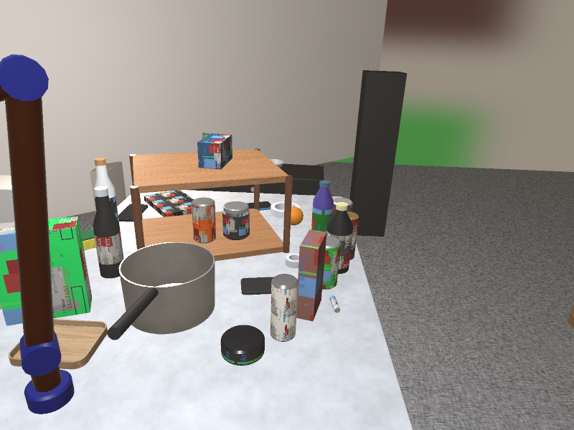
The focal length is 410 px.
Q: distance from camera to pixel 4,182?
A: about 1997 millimetres
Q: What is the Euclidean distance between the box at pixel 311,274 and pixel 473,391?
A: about 1494 millimetres
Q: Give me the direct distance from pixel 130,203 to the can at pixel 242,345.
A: about 937 millimetres
